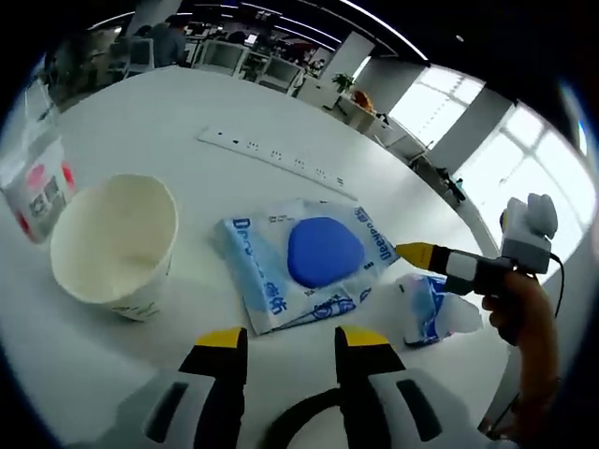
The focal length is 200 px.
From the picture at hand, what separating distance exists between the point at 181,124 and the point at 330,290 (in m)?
0.375

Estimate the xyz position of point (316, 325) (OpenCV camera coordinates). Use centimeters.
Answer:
(2.0, 8.9, 18.6)

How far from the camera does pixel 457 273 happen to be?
19.4 cm

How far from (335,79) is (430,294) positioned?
4.024 m

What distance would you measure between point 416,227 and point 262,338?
1.607 ft

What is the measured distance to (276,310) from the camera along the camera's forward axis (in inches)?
6.61

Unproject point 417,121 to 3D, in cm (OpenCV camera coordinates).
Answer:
(242.3, -233.6, 292.5)

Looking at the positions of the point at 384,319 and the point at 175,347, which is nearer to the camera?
the point at 175,347

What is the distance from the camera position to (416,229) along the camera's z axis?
46.0 cm

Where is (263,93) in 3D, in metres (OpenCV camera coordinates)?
(-0.128, -0.547, 0.598)

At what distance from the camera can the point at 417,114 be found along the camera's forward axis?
2903 mm

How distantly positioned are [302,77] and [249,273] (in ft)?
9.975

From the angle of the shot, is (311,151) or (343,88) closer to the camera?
(311,151)

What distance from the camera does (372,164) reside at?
600 millimetres

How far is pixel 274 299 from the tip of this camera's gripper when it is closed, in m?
0.051

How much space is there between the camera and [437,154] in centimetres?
243.6

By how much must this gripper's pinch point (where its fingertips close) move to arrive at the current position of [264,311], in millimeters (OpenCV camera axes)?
(-26, 14, 39)

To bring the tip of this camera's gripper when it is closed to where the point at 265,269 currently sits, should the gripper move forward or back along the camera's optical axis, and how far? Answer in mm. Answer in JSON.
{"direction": "forward", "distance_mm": 57}

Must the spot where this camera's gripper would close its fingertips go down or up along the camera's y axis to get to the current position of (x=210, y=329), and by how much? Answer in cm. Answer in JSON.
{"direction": "down", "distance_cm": 2.6}

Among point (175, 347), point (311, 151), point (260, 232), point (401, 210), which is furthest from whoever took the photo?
point (401, 210)

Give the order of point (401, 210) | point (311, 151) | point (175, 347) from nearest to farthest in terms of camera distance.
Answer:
point (175, 347) < point (311, 151) < point (401, 210)

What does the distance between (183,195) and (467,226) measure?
5.942ft

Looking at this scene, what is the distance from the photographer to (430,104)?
2592 millimetres

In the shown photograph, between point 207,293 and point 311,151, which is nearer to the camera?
point 207,293

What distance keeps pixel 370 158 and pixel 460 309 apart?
1.903 ft

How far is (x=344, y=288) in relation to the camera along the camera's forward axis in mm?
219

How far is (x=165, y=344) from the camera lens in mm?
115
